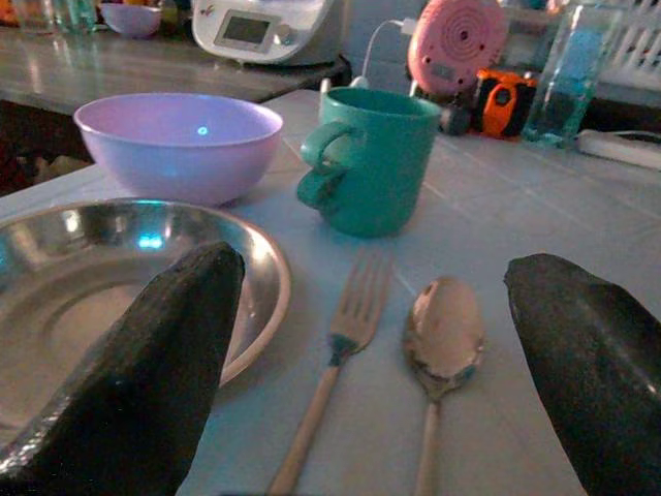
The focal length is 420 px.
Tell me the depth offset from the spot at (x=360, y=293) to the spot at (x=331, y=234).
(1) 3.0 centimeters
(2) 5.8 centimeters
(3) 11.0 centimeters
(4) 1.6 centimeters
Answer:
(2) 5.8 centimeters
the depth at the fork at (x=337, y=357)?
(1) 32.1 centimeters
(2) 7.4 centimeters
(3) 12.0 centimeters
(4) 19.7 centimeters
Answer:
(4) 19.7 centimeters
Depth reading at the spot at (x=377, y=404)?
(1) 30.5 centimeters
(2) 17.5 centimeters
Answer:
(2) 17.5 centimeters
